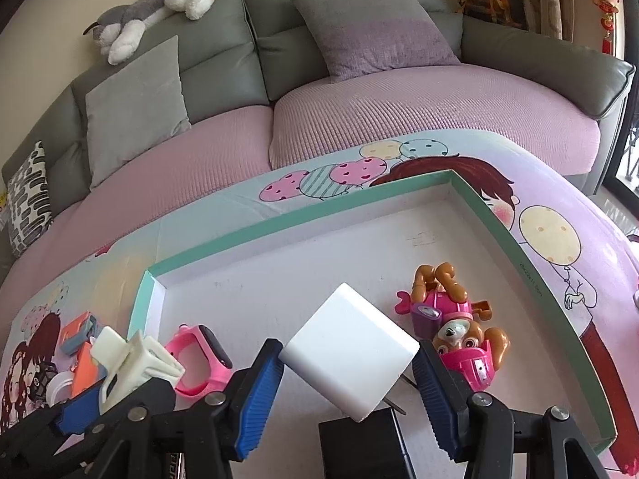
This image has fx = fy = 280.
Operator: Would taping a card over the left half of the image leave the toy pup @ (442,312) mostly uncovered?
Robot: Yes.
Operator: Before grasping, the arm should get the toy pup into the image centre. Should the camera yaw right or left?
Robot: Right.
